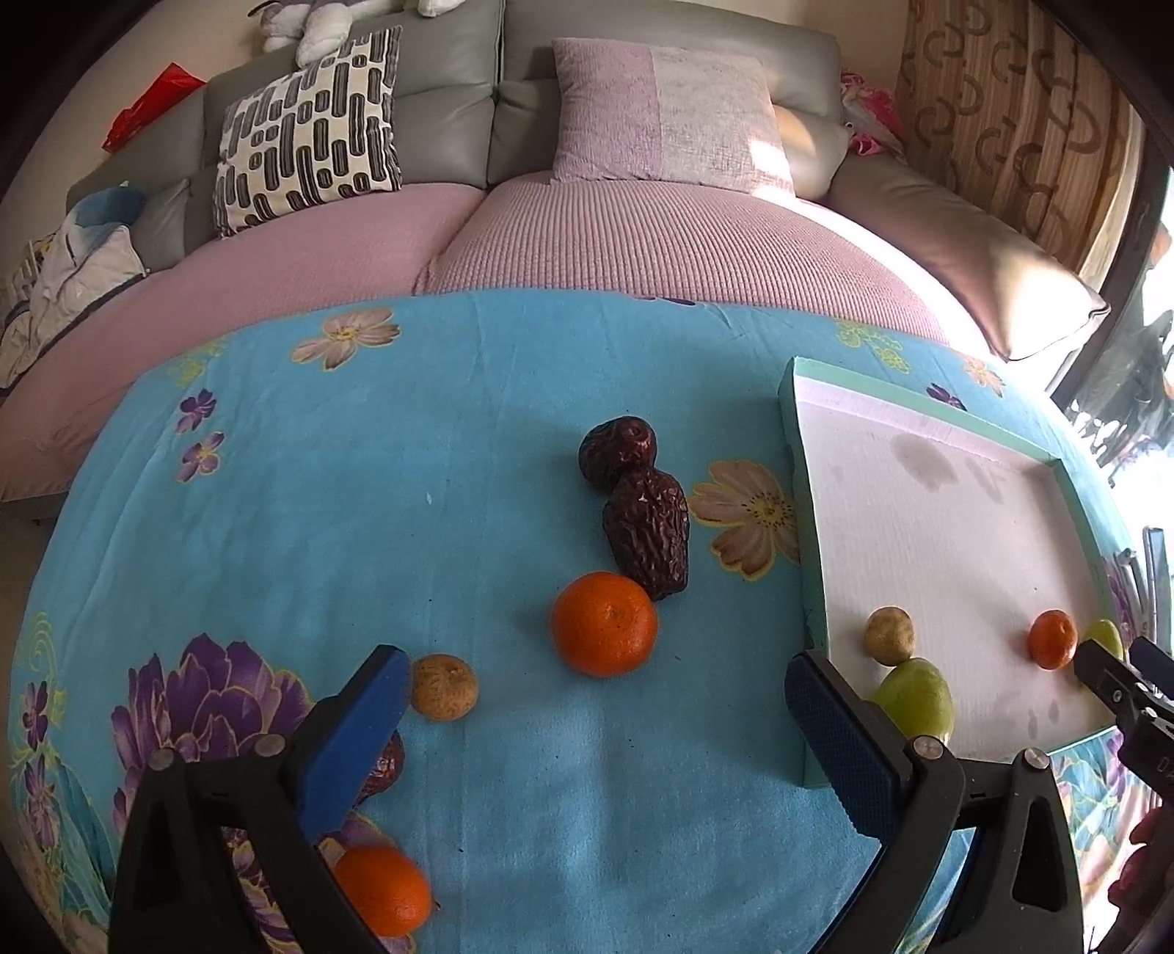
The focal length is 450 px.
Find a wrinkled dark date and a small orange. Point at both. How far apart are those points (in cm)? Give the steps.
Wrinkled dark date: pixel (646, 511), depth ≈ 18.1 cm
Small orange: pixel (605, 624), depth ≈ 15.1 cm
Offset in the image plane ≈ 4.2 cm
Depth offset = 18.1 - 15.1 = 3.0 cm
Total distance = √(offset in the image plane² + depth offset²) = √(4.2² + 3.0²) = 5.2 cm
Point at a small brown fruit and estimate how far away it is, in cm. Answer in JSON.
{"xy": [442, 680], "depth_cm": 14.1}
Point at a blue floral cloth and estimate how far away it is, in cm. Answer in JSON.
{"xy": [315, 488], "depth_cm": 20.6}
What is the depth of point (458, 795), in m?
0.134
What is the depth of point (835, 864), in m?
0.119
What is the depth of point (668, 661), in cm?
17.1
